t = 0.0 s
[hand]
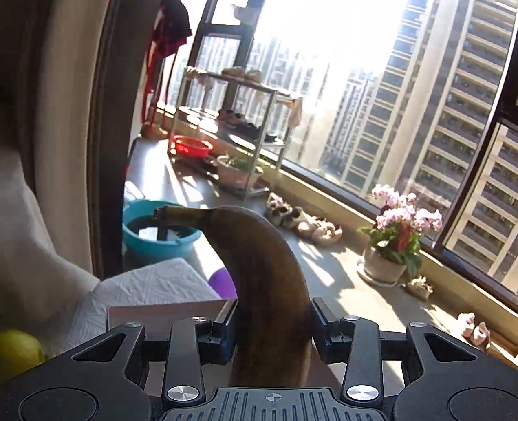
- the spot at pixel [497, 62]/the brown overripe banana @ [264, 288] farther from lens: spot at pixel [497, 62]
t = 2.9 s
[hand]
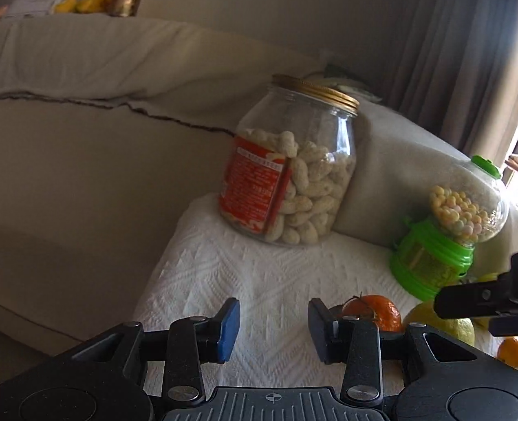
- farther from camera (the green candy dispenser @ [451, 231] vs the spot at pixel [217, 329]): green candy dispenser @ [451, 231]
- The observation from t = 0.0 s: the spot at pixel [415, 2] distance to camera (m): 1.57
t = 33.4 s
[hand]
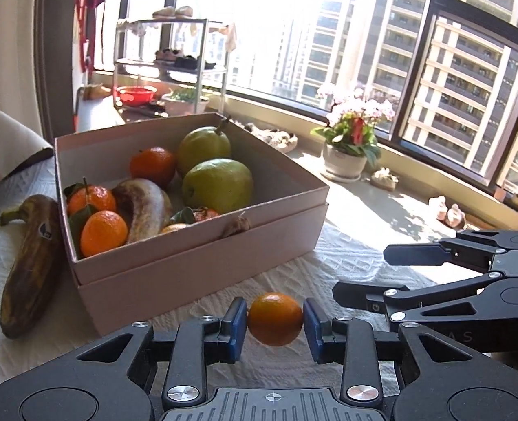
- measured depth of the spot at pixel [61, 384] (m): 0.05
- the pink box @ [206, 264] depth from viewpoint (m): 0.20
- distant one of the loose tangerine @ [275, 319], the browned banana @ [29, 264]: browned banana
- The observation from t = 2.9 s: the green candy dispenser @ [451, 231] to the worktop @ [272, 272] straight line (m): 0.17
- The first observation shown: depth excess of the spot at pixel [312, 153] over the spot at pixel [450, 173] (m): 0.58
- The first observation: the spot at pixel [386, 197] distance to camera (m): 1.56
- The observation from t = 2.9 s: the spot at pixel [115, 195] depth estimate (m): 0.41
